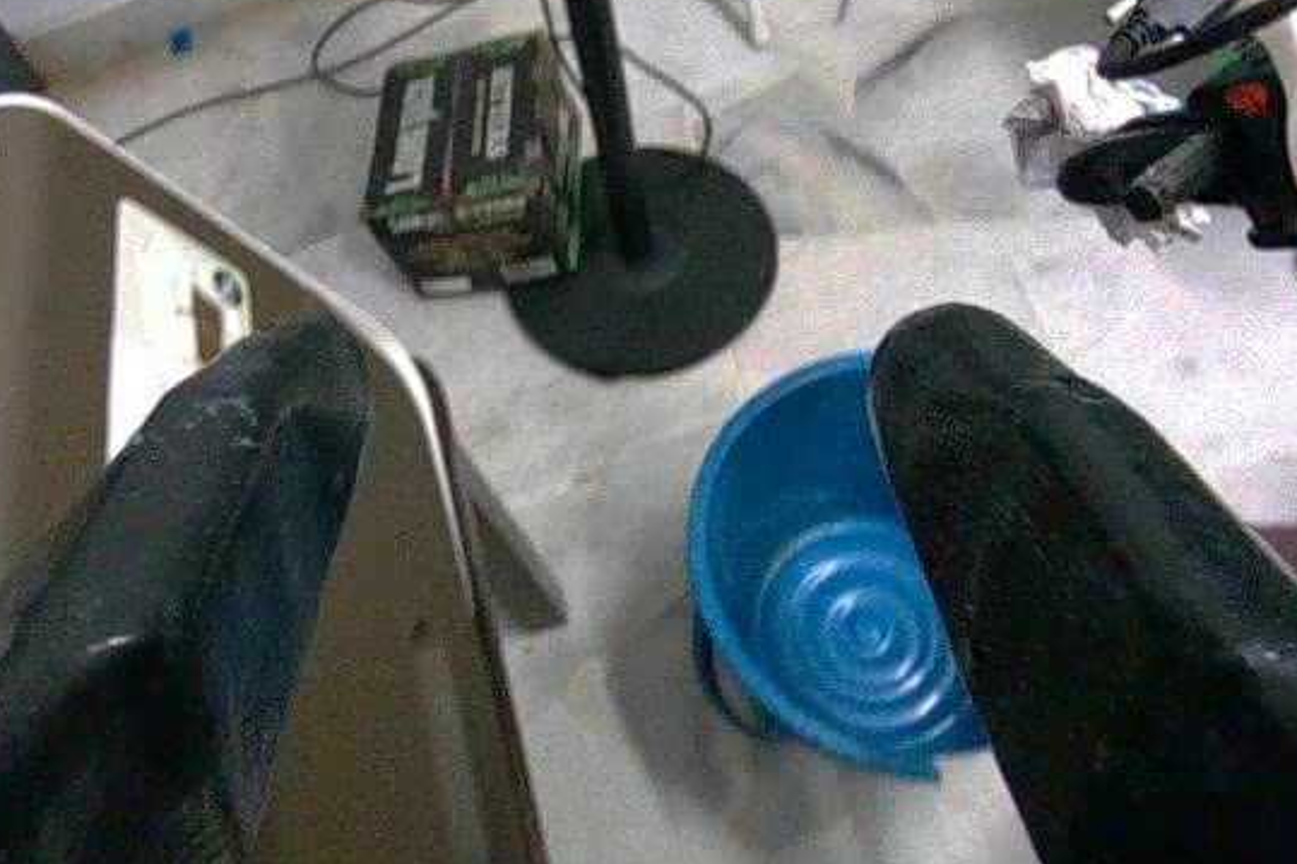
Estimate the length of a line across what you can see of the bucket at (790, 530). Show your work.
True size ≈ 24.2 cm
Endpoints: (752, 399), (859, 766)
Size in pixels = √((859 - 752)² + (766 - 399)²) = 382 px
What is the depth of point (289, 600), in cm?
7.7
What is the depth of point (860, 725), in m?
0.76
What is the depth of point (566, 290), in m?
1.00
